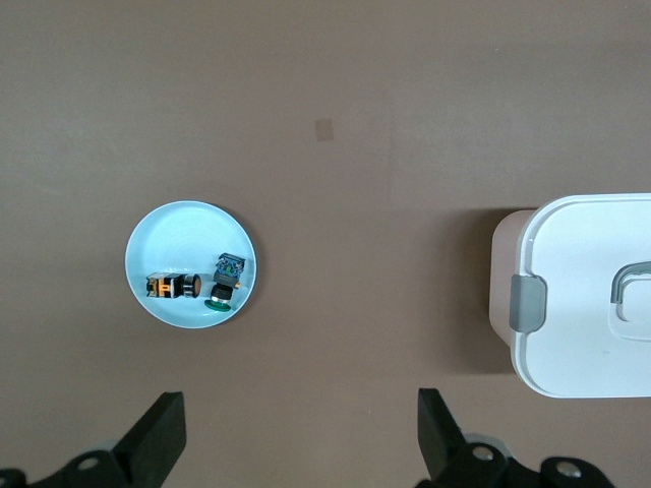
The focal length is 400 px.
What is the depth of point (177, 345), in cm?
59.2
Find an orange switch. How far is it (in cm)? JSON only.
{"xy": [170, 287], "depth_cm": 54.1}
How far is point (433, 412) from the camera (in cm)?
12.8
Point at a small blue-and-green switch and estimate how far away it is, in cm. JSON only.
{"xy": [224, 280], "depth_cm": 54.8}
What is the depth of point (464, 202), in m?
0.57
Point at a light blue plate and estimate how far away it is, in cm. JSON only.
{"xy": [174, 239], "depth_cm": 56.8}
